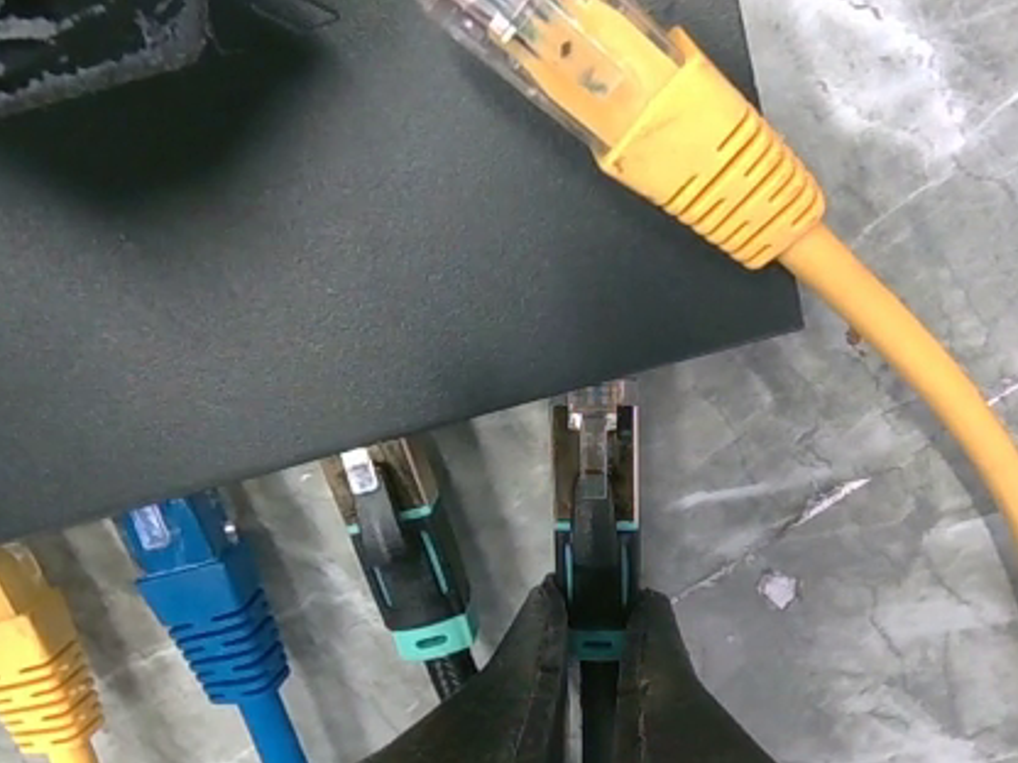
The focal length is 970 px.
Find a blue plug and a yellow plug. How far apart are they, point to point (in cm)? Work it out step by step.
Blue plug: at (201, 585), depth ≈ 12.9 cm
Yellow plug: at (11, 639), depth ≈ 13.1 cm
Offset in the image plane ≈ 2.8 cm
Depth offset = 13.1 - 12.9 = 0.2 cm
Distance = √(offset in the image plane² + depth offset²) = √(2.8² + 0.2²) = 2.8 cm
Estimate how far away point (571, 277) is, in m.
0.107
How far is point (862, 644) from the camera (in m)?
0.156
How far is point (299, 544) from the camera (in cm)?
14.6
